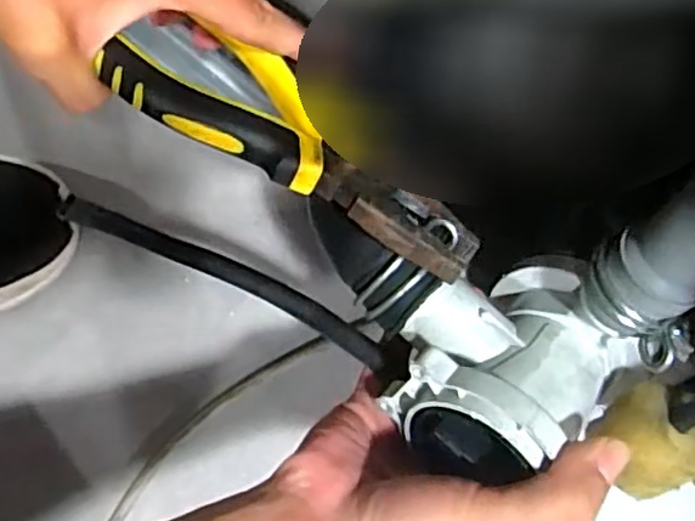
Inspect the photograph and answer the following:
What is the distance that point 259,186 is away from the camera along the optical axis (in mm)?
481

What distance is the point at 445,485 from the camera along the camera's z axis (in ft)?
0.835

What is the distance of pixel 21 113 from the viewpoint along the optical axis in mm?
500

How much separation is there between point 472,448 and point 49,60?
0.205 meters

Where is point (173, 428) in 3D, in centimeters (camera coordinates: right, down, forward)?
(-11.0, 10.5, 45.5)

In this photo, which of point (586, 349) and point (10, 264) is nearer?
point (586, 349)

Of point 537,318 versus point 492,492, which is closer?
point 492,492

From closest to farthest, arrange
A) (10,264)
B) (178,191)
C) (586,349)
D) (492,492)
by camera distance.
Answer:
(492,492)
(586,349)
(10,264)
(178,191)

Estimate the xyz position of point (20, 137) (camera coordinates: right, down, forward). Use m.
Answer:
(-0.226, -0.085, 0.498)

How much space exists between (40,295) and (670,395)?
36.9cm

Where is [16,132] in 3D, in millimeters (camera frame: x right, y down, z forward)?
(-229, -88, 499)

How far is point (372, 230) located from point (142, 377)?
24.4cm

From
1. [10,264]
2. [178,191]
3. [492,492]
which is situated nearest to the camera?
[492,492]

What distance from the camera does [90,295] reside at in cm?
46.4

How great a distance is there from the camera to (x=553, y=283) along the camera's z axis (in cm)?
31.0

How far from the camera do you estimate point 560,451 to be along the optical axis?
0.251 meters

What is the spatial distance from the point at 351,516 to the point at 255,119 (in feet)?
0.485

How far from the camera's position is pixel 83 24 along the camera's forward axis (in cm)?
25.4

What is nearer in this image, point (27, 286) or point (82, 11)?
point (82, 11)

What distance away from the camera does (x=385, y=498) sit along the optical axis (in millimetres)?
253

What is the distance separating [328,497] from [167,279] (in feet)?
0.788

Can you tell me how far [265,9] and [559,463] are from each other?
200 mm

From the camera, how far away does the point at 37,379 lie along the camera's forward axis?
18.03 inches
